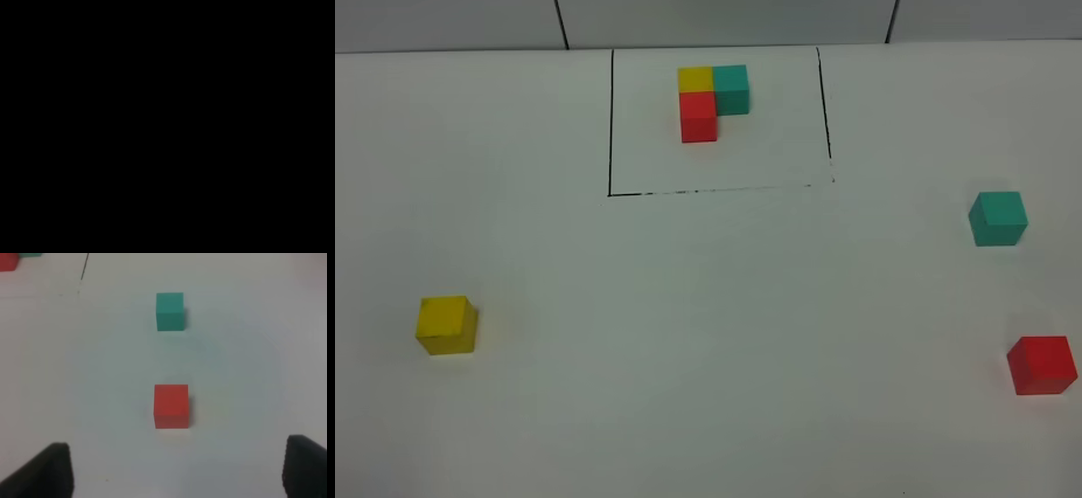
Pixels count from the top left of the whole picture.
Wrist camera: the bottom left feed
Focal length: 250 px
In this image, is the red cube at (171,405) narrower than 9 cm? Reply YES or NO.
YES.
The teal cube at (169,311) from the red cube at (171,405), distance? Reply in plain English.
From the teal cube at (169,311) to the red cube at (171,405) it is 6.8 in.
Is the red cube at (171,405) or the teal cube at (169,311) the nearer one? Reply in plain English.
Comparing how far the red cube at (171,405) and the teal cube at (169,311) are from the camera, the nearer is the red cube.
